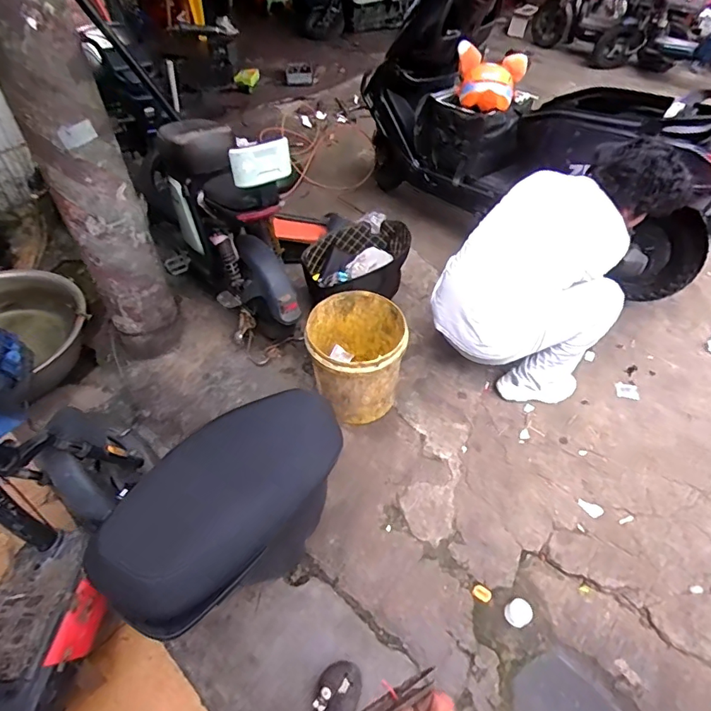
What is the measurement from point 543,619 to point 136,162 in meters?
2.40

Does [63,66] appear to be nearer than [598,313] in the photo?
Yes

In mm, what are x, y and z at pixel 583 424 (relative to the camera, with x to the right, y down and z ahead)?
(788, 236, 1639)

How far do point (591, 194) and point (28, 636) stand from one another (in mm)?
1736

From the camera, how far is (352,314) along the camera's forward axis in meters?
1.63

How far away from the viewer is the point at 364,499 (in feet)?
4.82

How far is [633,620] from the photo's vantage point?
1.26 m

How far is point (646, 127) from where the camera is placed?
1.49m

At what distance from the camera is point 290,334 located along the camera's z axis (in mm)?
1868

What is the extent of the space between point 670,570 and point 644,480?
27.2cm

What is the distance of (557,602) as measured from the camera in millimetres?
1300

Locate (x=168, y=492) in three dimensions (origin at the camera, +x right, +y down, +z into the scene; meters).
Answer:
(-0.382, 0.280, 0.968)

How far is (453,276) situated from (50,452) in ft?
4.09

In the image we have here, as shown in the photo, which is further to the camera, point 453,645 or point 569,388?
point 569,388

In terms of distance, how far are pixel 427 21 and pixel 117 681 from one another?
7.530 ft

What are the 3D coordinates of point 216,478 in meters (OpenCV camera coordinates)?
(-0.297, 0.263, 1.018)

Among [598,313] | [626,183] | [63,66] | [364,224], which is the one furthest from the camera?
[364,224]

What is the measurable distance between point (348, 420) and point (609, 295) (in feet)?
2.97

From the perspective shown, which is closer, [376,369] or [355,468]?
[376,369]

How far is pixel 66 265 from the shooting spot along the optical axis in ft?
7.10

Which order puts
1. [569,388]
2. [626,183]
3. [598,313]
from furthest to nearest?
[569,388] → [598,313] → [626,183]

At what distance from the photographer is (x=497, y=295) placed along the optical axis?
1532 mm

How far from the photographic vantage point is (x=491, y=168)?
1.92 meters
